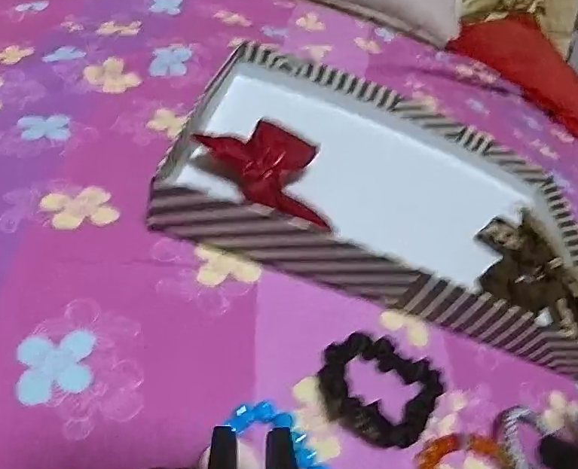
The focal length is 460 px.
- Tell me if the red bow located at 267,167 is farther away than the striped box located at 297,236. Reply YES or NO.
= YES.
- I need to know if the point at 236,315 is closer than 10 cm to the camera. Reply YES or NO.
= NO.
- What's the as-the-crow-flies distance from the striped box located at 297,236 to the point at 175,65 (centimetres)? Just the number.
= 23.6
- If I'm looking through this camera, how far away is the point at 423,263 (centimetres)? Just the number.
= 30.2
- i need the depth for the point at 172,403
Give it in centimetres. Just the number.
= 18.1
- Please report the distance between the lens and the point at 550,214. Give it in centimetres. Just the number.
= 40.5
